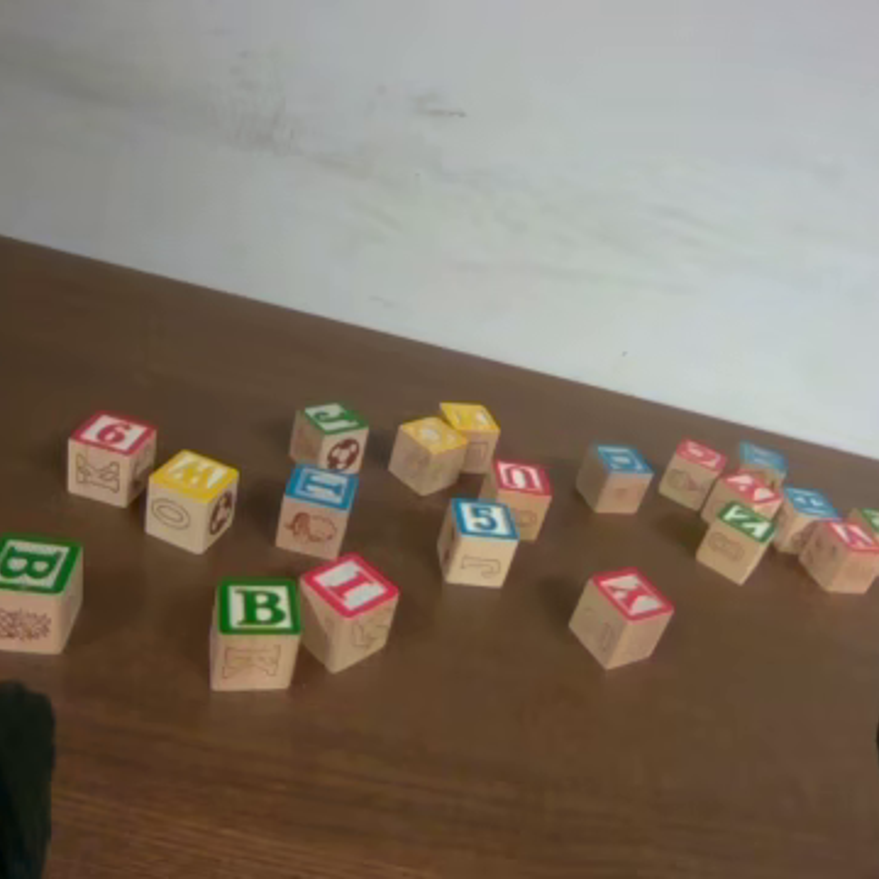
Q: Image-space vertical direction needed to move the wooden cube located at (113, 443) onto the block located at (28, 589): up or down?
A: down
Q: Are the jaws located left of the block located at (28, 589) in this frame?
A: nope
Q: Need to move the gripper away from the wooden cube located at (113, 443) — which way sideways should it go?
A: right
